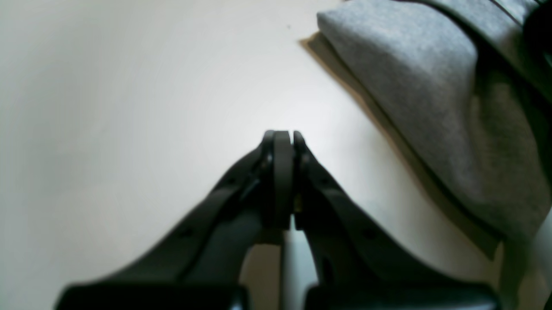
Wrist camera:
The camera sees the spot at [168, 108] at a depth of 0.128 metres.
A string stretched from the spot at [168, 108] to the spot at [219, 237] would measure 0.089 metres.
The range from the camera to the spot at [406, 208] is 0.136 metres.
The distance of the spot at [406, 208] from the spot at [351, 173] is about 0.038 metres.
Of the spot at [219, 237] and the spot at [351, 173], the one sitting further away is the spot at [351, 173].
The range from the camera to the spot at [72, 225] is 0.107 metres.
Seen from the camera, the spot at [187, 159] lies at a depth of 0.121 metres.
Seen from the camera, the spot at [355, 268] lies at a depth of 0.058 metres.
